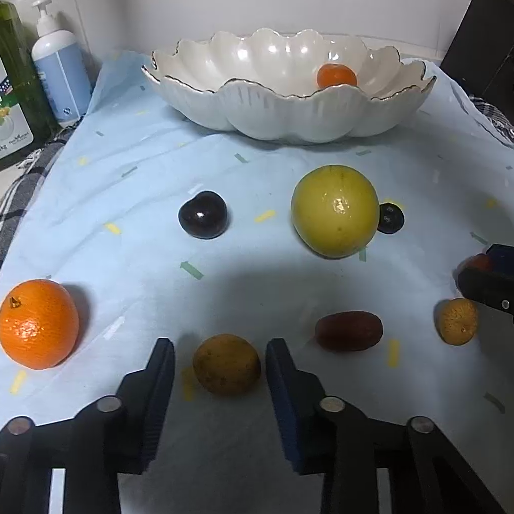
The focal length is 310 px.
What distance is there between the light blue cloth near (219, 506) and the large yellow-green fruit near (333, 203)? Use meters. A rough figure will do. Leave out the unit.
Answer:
0.14
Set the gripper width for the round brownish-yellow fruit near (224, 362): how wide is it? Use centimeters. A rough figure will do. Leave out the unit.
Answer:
3
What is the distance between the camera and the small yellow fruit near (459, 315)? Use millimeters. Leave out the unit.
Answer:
113
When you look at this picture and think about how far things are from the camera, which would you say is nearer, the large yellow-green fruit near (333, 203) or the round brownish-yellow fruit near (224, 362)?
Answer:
round brownish-yellow fruit
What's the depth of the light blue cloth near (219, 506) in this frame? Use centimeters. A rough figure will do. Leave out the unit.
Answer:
9
